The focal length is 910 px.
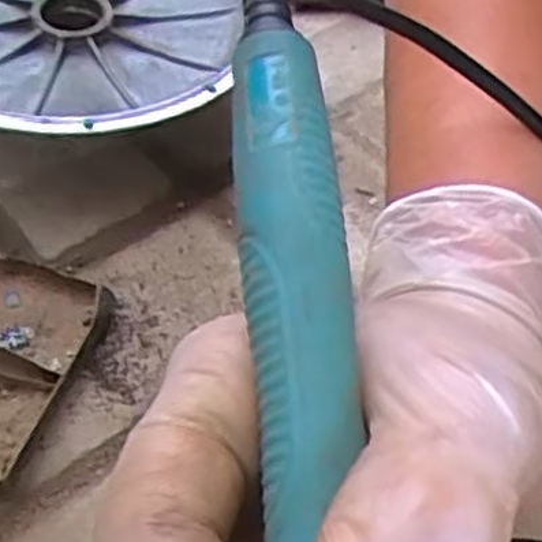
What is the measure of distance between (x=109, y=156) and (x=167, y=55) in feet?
0.212

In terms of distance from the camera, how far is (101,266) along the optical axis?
44.9 centimetres

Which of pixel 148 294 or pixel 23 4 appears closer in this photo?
pixel 148 294

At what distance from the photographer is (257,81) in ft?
0.564

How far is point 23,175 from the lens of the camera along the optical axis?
0.475 meters

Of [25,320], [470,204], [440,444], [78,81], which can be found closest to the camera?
[440,444]

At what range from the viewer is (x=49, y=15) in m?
0.499

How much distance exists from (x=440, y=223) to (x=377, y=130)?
311 millimetres

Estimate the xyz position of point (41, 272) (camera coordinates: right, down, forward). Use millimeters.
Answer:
(-109, 1, 428)

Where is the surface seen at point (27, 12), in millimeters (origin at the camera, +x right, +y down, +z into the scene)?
(-135, -143, 506)

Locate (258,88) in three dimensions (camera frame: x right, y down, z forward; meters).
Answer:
(-0.002, -0.034, 0.171)

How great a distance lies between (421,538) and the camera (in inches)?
4.75

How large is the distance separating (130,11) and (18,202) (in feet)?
0.435

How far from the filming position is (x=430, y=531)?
0.121m

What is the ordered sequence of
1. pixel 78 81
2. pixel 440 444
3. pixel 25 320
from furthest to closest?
pixel 78 81 > pixel 25 320 > pixel 440 444

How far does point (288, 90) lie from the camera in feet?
0.557

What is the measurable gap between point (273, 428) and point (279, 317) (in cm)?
1.8

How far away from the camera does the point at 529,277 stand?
21.3 cm

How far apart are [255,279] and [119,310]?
0.936ft

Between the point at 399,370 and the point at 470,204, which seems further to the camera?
the point at 470,204

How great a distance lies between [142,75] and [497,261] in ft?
1.047

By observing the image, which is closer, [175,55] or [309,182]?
[309,182]

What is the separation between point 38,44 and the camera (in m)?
0.492
